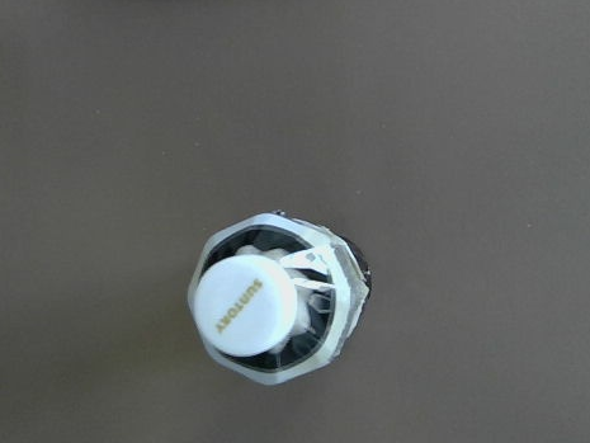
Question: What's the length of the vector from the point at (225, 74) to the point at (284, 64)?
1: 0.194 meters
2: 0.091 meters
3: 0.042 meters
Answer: 3

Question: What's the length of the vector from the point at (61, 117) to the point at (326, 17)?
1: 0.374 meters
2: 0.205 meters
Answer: 2

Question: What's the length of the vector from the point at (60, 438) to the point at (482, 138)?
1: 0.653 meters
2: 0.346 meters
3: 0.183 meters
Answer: 2

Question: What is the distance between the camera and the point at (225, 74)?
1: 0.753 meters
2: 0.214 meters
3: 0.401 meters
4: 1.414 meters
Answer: 3

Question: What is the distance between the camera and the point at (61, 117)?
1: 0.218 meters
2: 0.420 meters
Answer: 2

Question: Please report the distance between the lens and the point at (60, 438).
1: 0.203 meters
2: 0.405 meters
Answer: 2

